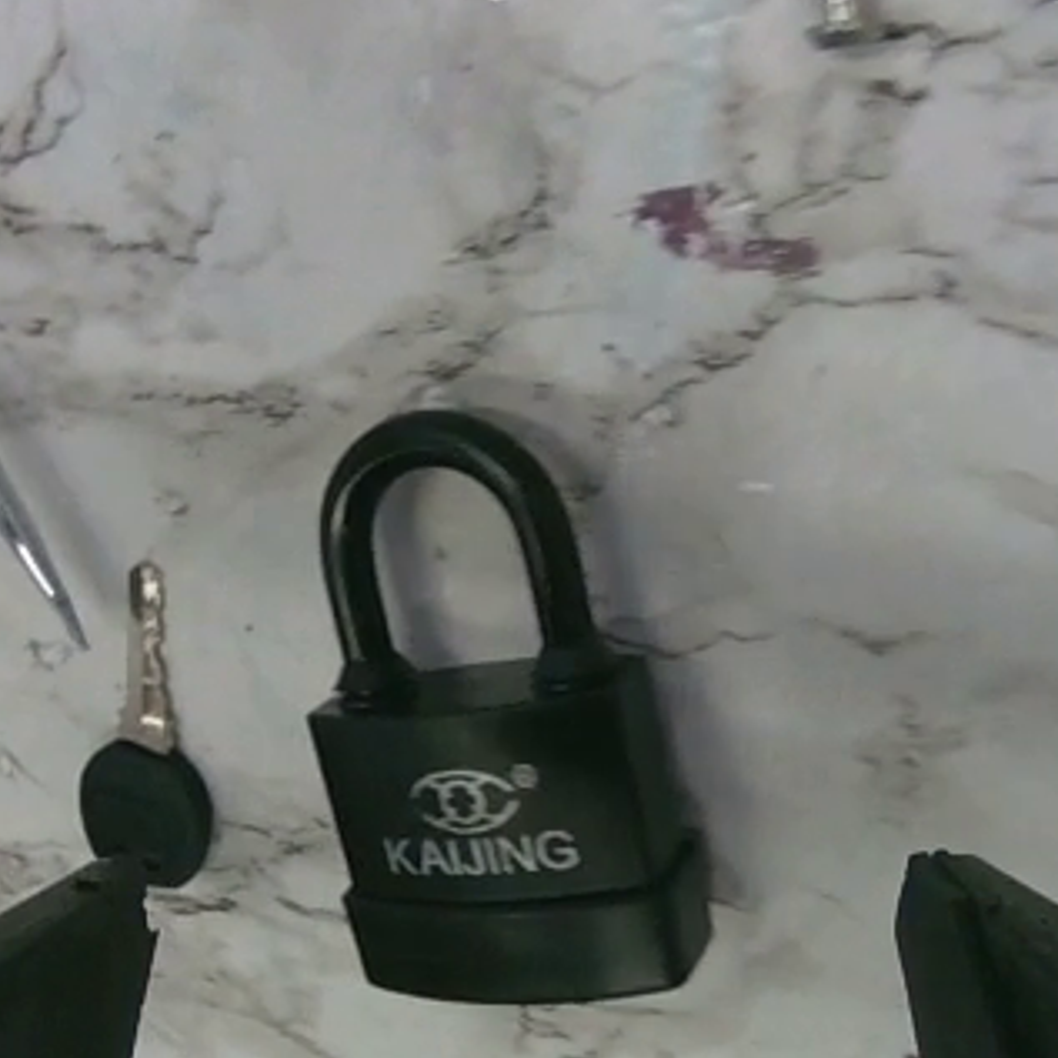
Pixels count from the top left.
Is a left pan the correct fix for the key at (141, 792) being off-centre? Yes
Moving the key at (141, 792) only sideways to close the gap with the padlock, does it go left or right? Right
